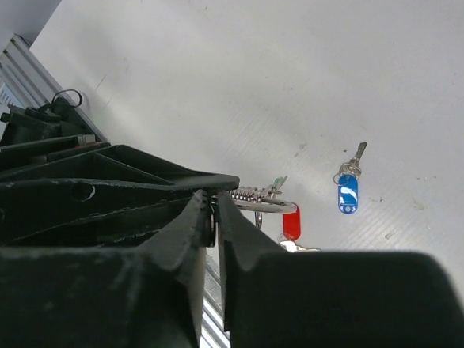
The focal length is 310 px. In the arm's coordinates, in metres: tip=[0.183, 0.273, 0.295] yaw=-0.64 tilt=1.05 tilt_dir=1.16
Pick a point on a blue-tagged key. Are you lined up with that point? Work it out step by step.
Blue-tagged key: at (349, 173)
Where the gripper would land if lowered vertically: (292, 197)
Gap right in the picture: about 0.071 m
Gap up in the picture: about 0.030 m
Picture right, in the arm's axes = (cos(yaw), sin(yaw)) = (cos(-0.64), sin(-0.64)) = (0.802, -0.597)
Picture up, in the arm's axes = (-sin(yaw), cos(yaw)) = (0.597, 0.802)
Move = gap right * picture right + gap up * picture up = 0.071 * (0.802, -0.597) + 0.030 * (0.597, 0.802) = (0.075, -0.018) m
New position = tip + move = (0.183, 0.273) + (0.075, -0.018) = (0.258, 0.255) m
Distance to move = sqrt(0.075^2 + (-0.018)^2) = 0.077 m
Lined up (within 0.02 m)? 0.077 >= 0.02, so no
